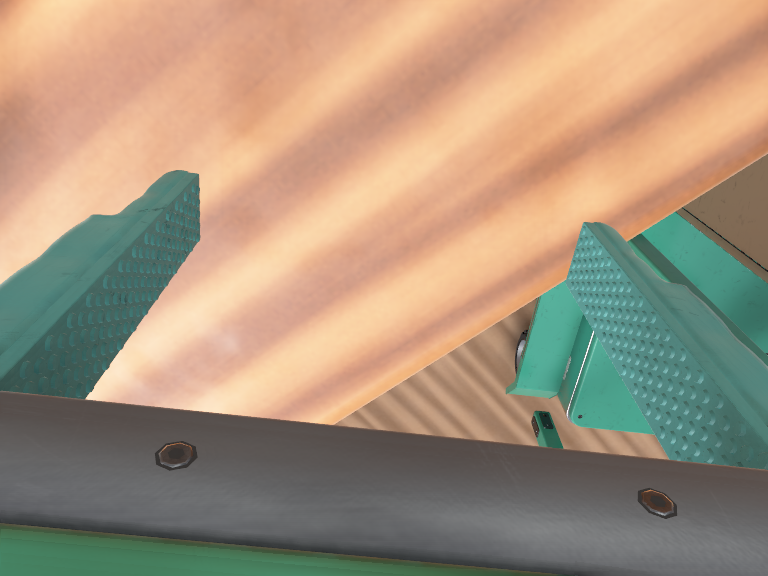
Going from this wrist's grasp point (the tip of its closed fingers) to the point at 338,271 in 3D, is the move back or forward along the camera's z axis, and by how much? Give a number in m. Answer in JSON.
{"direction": "forward", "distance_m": 0.042}

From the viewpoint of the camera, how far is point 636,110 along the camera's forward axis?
21.9cm

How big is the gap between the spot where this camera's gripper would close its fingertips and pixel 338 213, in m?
0.038

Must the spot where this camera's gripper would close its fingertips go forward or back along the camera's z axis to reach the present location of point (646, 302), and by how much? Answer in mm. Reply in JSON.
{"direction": "back", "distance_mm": 52}

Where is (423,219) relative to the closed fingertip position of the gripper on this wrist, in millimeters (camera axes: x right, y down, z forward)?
(14, -7, 32)

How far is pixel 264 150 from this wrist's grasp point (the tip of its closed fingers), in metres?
0.060

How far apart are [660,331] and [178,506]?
0.400ft

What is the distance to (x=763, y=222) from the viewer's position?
619 millimetres

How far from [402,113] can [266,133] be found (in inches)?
2.00

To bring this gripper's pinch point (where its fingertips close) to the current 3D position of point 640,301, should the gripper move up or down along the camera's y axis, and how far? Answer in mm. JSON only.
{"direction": "down", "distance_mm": 23}

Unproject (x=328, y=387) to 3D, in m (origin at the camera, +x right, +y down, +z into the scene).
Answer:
(-0.025, 0.046, 0.277)

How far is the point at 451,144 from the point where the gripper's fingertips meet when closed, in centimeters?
4.5

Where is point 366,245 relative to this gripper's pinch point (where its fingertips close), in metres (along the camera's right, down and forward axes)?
(-0.009, 0.003, 0.037)

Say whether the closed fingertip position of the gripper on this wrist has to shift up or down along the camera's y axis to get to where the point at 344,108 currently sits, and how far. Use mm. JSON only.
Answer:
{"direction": "up", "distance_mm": 45}

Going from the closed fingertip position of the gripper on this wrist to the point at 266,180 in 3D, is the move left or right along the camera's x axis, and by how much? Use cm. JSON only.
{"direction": "left", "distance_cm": 4.7}

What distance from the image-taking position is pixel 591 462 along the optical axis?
0.079 m

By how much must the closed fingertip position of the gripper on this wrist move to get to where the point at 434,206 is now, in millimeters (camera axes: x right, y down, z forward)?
(18, -12, 29)

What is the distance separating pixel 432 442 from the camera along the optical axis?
79 mm

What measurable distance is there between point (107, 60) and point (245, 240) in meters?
0.080

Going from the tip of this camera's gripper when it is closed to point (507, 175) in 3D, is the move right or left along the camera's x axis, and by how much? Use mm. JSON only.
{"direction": "right", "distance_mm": 45}
